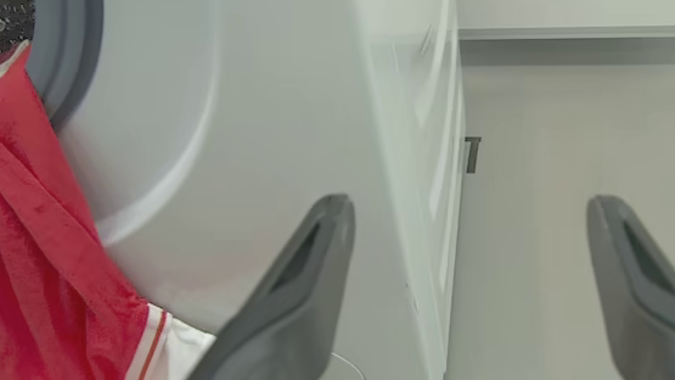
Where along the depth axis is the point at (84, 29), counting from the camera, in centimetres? 35.1 cm
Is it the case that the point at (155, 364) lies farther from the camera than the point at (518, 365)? No
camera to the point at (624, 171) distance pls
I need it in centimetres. 75.5 cm
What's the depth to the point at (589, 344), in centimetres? 56.8 cm
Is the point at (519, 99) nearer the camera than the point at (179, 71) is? No
